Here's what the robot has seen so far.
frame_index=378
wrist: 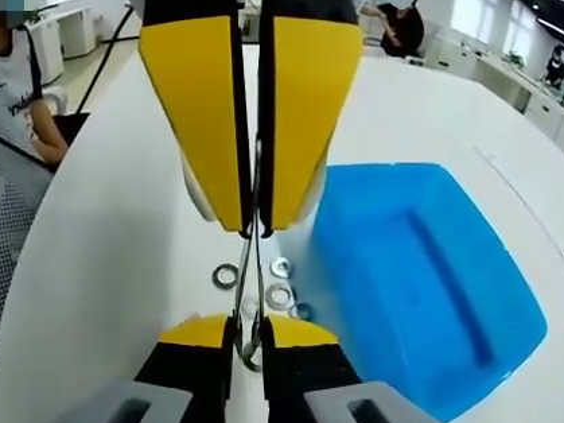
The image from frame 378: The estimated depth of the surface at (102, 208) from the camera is 200 mm.
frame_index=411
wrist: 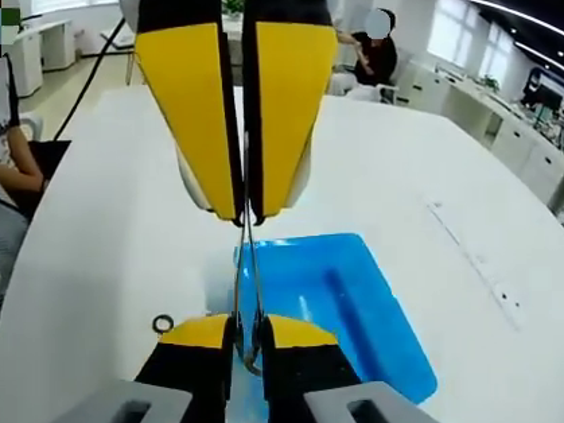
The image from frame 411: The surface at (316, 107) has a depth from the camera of 61 mm.
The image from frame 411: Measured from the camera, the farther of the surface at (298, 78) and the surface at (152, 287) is the surface at (152, 287).
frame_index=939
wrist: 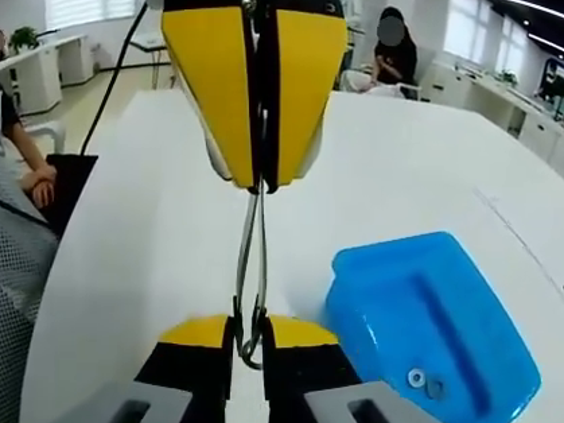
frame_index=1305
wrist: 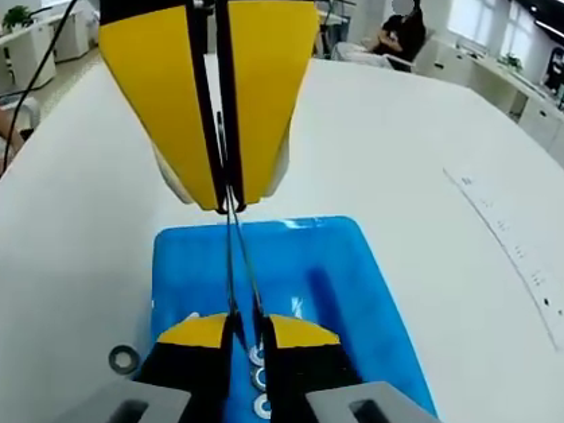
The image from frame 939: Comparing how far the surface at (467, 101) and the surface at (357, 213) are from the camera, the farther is the surface at (467, 101).
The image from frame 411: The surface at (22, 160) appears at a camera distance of 532 mm.
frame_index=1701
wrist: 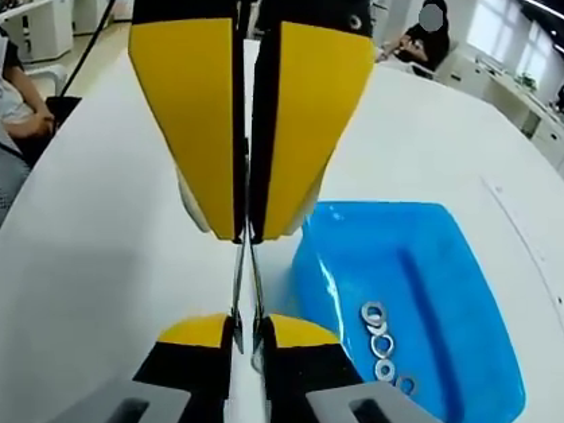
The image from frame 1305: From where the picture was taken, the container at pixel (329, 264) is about 195 mm away.
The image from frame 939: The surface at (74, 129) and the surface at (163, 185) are 2435 mm apart.
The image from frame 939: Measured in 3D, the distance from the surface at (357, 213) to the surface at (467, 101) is 3011 mm.
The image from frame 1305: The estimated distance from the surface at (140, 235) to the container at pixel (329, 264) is 146 mm.
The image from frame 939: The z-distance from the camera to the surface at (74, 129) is 1944 mm.
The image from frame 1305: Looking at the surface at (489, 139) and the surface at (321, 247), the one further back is the surface at (489, 139).
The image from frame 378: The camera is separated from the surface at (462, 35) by 3401 mm.
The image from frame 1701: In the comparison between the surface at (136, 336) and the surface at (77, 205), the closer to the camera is the surface at (136, 336).
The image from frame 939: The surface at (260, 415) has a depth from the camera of 145 mm.
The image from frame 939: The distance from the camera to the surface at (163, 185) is 308 mm.
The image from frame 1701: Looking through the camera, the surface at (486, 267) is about 236 mm away.
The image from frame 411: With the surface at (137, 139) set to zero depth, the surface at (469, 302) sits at -115 mm.
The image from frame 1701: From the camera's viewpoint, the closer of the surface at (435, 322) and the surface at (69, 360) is the surface at (69, 360).
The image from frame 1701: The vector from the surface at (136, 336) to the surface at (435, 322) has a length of 201 mm.
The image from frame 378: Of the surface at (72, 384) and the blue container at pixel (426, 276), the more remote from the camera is the blue container at pixel (426, 276).
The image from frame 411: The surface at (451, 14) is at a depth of 3430 mm.
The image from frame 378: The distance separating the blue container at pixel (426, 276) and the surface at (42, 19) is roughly 4724 mm.
